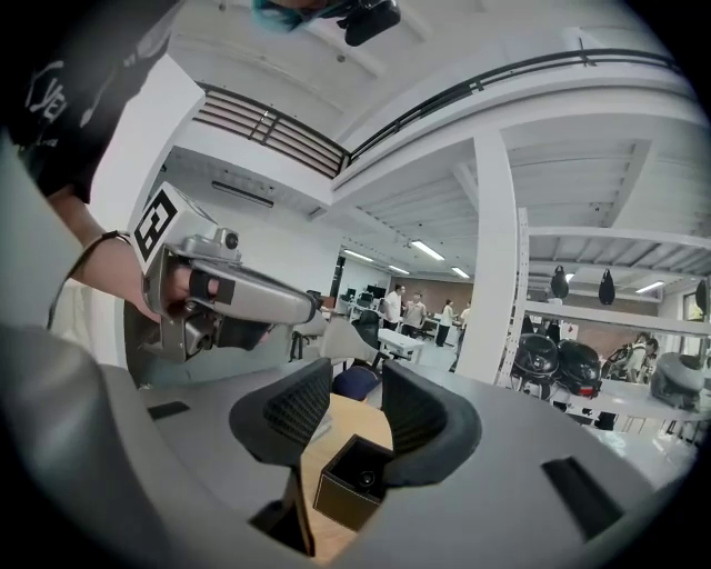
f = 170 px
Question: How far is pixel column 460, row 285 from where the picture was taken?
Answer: ~482 centimeters

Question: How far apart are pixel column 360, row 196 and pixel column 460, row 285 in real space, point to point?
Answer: ~431 centimeters

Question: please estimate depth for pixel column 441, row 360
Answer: ~375 centimeters

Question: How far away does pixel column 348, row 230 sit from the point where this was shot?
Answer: ~453 centimeters

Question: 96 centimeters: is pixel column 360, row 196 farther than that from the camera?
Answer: yes

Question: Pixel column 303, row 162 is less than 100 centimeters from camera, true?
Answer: no

